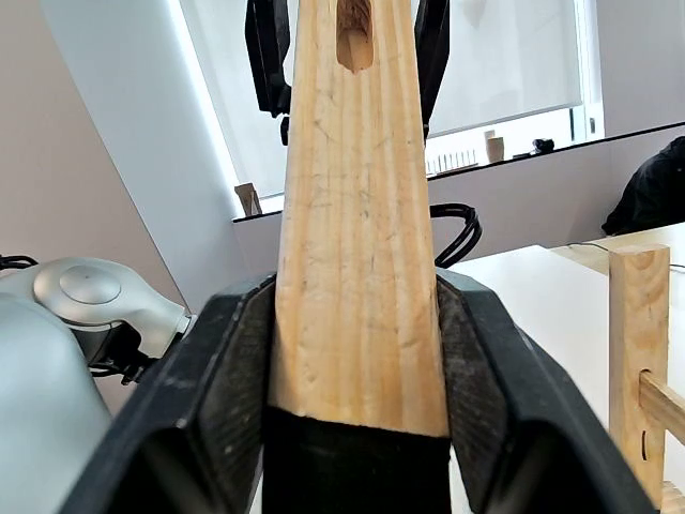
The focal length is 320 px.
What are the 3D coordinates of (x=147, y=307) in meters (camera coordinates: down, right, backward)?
(0.037, -0.193, -0.312)

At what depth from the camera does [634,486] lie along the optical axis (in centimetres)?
4.2

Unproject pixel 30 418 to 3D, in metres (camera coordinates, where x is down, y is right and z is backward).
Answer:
(0.105, -0.225, -0.226)

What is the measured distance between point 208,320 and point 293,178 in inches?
1.80

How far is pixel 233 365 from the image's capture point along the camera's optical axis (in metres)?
0.061

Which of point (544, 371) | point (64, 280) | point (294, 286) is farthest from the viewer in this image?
point (64, 280)

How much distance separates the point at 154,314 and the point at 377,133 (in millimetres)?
308

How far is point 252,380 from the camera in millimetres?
67

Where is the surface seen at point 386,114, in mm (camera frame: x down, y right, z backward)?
(-45, 11, -94)

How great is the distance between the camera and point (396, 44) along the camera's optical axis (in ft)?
0.334

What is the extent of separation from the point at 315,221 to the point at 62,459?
0.292 m

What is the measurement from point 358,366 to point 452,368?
0.020 m

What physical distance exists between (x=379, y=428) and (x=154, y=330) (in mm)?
312

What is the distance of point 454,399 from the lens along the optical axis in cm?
6.8

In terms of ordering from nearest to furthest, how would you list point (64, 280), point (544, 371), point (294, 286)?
1. point (544, 371)
2. point (294, 286)
3. point (64, 280)

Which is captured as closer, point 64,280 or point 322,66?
point 322,66

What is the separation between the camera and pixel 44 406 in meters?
0.234

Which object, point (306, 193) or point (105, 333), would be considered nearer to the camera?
point (306, 193)

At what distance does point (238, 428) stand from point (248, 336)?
0.017 m

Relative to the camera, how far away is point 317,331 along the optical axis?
0.246 feet

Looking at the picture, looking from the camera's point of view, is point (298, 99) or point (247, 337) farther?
point (298, 99)

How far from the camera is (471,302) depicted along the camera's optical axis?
2.64 inches

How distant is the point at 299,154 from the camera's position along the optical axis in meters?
0.092
